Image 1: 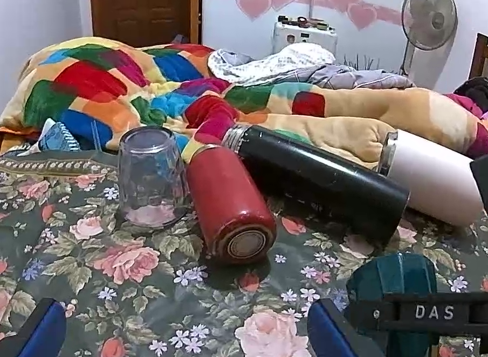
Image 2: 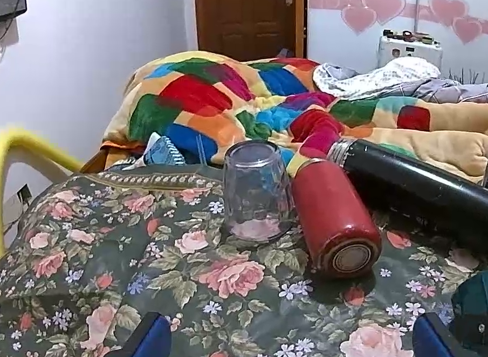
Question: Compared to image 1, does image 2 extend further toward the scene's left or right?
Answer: left

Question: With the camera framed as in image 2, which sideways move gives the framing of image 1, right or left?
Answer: right

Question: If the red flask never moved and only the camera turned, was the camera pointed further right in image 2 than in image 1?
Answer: no

